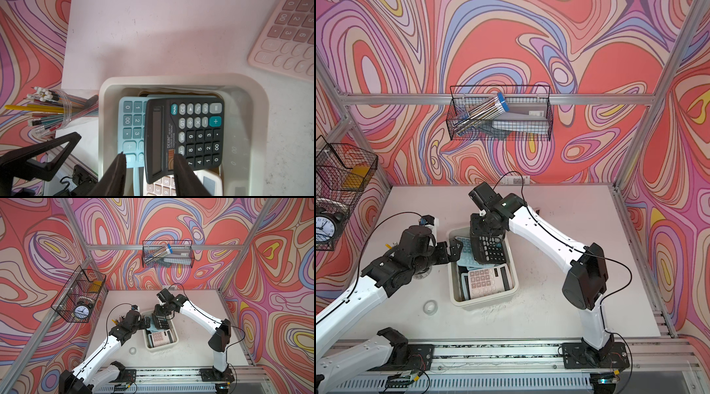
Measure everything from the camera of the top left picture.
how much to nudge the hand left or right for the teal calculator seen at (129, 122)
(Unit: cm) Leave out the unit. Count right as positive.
-3.6
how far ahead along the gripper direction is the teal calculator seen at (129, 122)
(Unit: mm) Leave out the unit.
76
